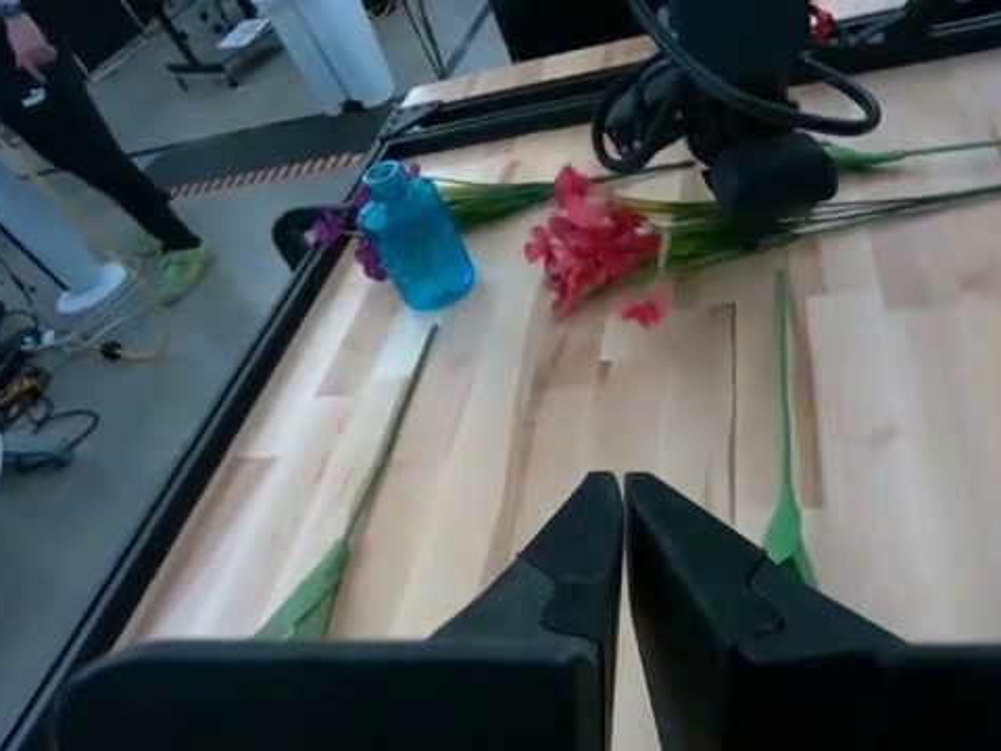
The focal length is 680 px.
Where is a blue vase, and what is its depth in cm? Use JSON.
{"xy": [409, 226], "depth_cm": 49.0}
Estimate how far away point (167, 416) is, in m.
2.005
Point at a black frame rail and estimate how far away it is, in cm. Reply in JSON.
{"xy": [464, 124], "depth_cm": 70.5}
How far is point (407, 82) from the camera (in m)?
3.181
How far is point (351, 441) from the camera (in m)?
0.459
